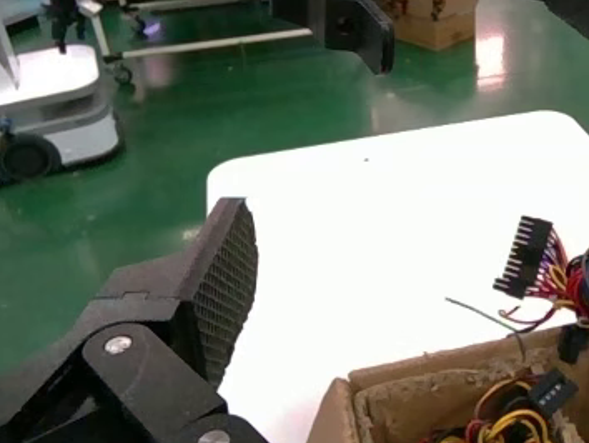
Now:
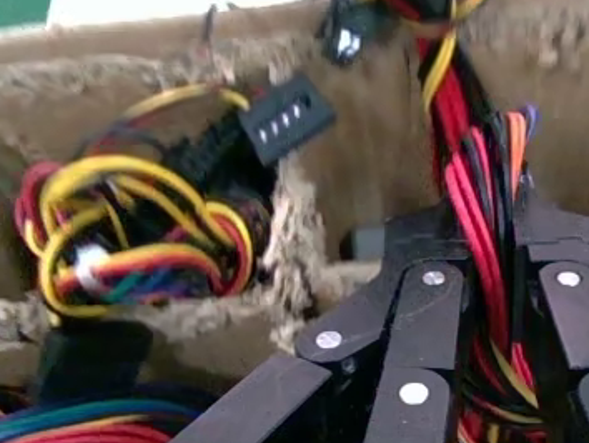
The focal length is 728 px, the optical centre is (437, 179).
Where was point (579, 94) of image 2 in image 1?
out of view
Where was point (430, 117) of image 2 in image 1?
out of view
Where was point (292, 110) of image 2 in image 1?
[555, 387]
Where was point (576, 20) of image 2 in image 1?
out of view
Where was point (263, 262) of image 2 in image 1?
out of view
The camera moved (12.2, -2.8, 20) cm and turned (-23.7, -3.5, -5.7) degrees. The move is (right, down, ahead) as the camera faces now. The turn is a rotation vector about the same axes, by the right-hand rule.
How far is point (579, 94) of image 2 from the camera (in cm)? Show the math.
In image 1: out of view, so can't triangulate
Depth by eye ~ 22.9 cm
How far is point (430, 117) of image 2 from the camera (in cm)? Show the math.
In image 1: out of view, so can't triangulate
Depth by eye ~ 22.5 cm
